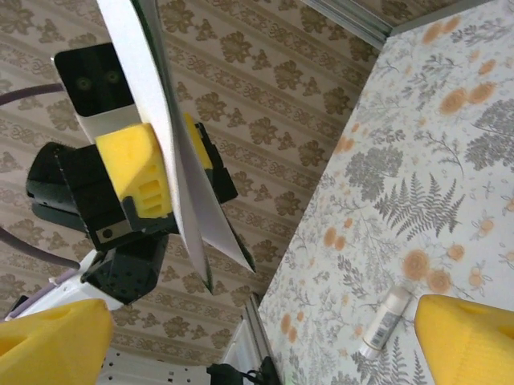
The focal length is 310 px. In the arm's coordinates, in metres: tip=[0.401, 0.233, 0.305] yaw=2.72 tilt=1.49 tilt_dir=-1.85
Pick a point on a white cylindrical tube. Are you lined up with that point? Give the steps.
White cylindrical tube: pixel (377, 334)
Going straight down, the gripper lands: right of the image
Gap right in the image: about -0.182 m
Gap up in the image: about 0.163 m
Image right, in the arm's axes = (cos(yaw), sin(yaw)) = (cos(2.72), sin(2.72)) = (-0.912, 0.409)
Image up, in the arm's axes = (-sin(yaw), cos(yaw)) = (-0.409, -0.912)
Move = gap right * image right + gap up * image up = -0.182 * (-0.912, 0.409) + 0.163 * (-0.409, -0.912) = (0.099, -0.223) m
Target = tip + move = (0.401, 0.233) + (0.099, -0.223) = (0.500, 0.010) m
Length of the move = sqrt(0.099^2 + (-0.223)^2) = 0.244 m
Lined up (within 0.02 m)? 0.244 >= 0.02, so no
